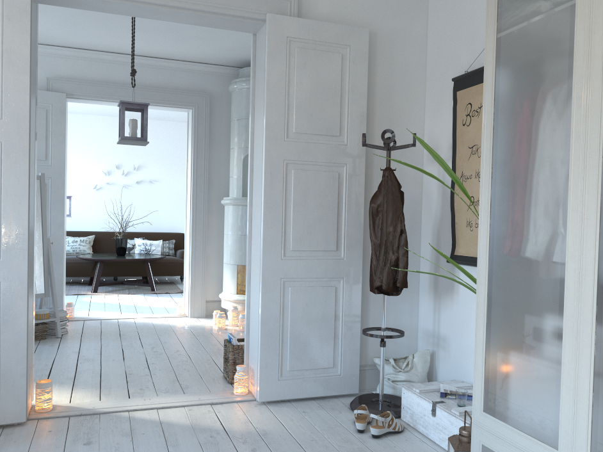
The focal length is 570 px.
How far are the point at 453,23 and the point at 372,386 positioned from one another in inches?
93.9

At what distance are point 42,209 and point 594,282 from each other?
4.85 m

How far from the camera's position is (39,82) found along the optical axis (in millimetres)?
5826

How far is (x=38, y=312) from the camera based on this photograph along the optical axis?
504 cm

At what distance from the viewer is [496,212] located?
15.1 ft

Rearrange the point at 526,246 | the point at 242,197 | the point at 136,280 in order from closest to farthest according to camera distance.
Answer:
1. the point at 526,246
2. the point at 242,197
3. the point at 136,280

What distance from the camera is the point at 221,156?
645 cm

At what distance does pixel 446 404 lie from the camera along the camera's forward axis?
9.49 feet

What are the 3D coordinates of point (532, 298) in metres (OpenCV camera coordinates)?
(1.72, 0.54, 4.20)

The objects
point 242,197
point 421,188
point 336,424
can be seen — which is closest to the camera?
point 336,424

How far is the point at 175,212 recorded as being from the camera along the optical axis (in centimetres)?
1020

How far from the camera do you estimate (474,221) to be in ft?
10.7

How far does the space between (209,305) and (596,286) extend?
5.25 metres

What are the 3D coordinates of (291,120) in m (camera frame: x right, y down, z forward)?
(-0.06, -0.64, 3.46)

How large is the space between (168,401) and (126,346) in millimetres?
1631

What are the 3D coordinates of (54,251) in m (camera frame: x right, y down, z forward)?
(-2.52, 0.26, 5.80)

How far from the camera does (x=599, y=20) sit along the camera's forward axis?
5.22 ft

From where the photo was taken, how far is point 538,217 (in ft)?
13.7

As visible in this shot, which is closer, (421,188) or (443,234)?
(443,234)

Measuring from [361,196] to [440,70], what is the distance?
3.18 ft

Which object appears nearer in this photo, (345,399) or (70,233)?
(345,399)

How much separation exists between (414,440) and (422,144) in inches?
60.7

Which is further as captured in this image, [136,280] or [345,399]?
[136,280]
